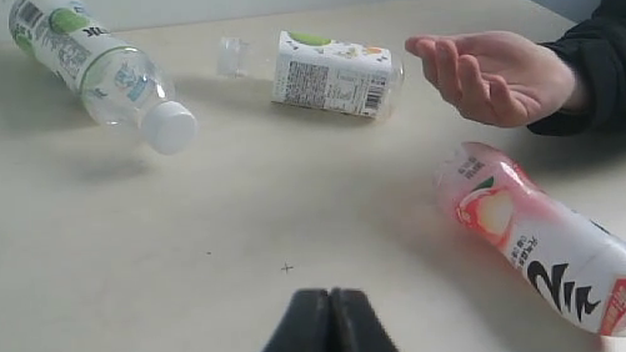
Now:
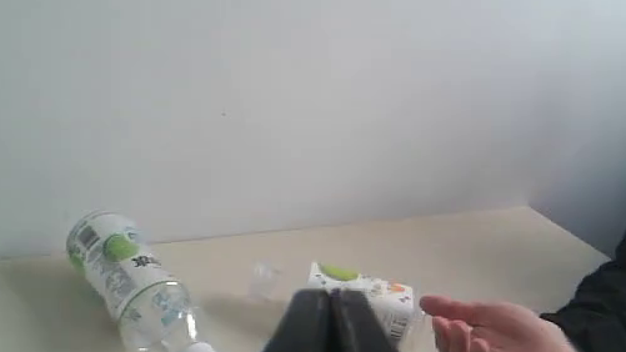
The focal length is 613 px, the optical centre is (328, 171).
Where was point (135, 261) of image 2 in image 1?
[86, 31]
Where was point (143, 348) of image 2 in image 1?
[113, 122]
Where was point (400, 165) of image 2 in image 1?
out of view
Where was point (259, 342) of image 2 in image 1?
[234, 113]
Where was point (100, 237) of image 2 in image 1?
[44, 13]
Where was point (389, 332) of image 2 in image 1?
[367, 92]
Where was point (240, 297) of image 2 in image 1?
[209, 76]
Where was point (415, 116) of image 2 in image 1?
out of view
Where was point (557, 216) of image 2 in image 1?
out of view
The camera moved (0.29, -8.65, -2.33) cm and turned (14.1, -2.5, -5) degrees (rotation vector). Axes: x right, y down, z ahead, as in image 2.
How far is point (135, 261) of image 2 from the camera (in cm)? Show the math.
In image 1: (86, 31)
Lens distortion: small
Without the rotation = (86, 31) rotated by (-14.1, 2.5, 5) degrees = (129, 167)
Parallax in y = 167 - 261 = -94 px
Pixels from centre = 167 - 171 = -4 px
Depth = (focal length · move down - pixels from centre · move ahead) / parallax = (613 · (-8.65) - (-4) · (-2.33)) / (-94) = (-5302.45 - 9.32) / (-94) = -5311.77 / (-94) = 56.5 cm
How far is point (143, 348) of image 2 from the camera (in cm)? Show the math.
In image 1: (113, 122)
Lens distortion: small
Without the rotation = (113, 122) rotated by (-14.1, 2.5, 5) degrees = (140, 256)
Parallax in y = 256 - 348 = -92 px
Pixels from centre = 256 - 171 = 85 px
Depth = (focal length · move down - pixels from centre · move ahead) / parallax = (613 · (-8.65) - 85 · (-2.33)) / (-92) = (-5302.45 - (-198.05)) / (-92) = -5104.4 / (-92) = 55.5 cm
